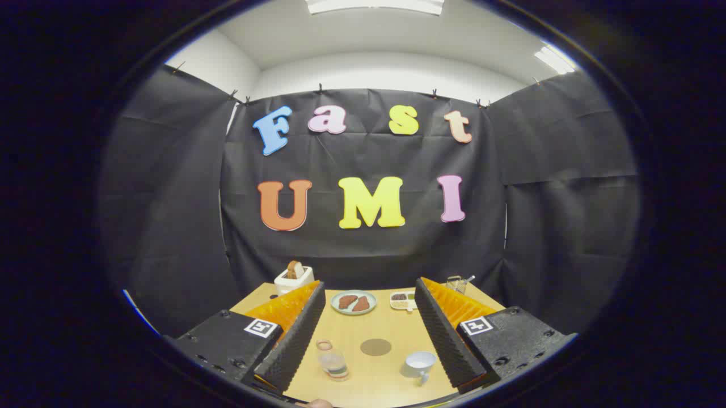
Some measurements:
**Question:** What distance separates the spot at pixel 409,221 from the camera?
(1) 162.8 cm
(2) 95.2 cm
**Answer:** 2

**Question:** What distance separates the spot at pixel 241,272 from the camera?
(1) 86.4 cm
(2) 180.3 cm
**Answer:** 1

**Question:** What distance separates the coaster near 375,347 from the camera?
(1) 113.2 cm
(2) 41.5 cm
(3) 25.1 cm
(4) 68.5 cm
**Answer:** 2

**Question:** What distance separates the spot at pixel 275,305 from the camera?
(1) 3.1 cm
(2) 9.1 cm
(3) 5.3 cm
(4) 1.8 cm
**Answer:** 2

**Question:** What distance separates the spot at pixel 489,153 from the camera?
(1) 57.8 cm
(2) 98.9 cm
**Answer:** 2

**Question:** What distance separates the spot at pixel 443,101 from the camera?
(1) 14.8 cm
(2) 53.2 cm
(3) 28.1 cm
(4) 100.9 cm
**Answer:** 4

